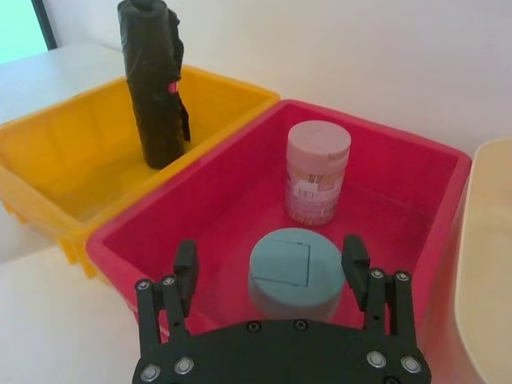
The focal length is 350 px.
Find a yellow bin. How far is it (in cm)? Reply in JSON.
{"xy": [63, 166], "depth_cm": 35.9}
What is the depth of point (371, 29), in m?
0.353
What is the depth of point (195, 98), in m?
0.422
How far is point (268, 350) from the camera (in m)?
0.102
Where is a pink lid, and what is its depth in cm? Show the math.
Location: (318, 144)
Opposite edges: (288, 144), (348, 150)
Span in the image = √((348 - 288)² + (150 - 144)²) = 60 px
Real span ≈ 4.5 cm
Depth = focal length · real span / span in the image = 350 · 4.5 / 60 = 26.2 cm
